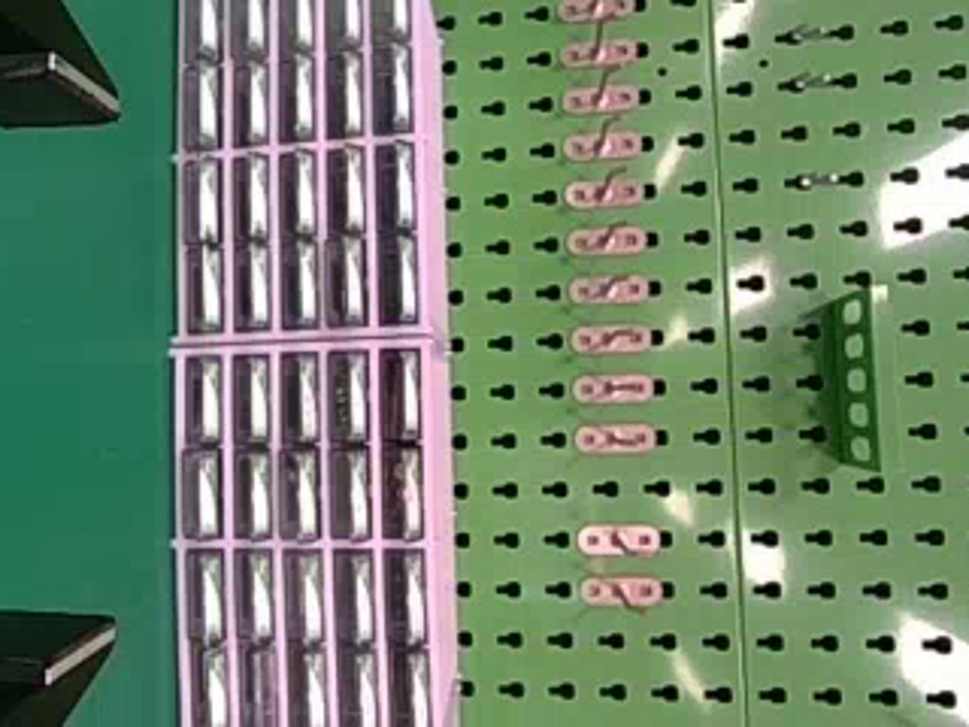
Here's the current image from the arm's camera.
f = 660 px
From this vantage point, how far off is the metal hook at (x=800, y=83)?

Roughly 64.7 cm.

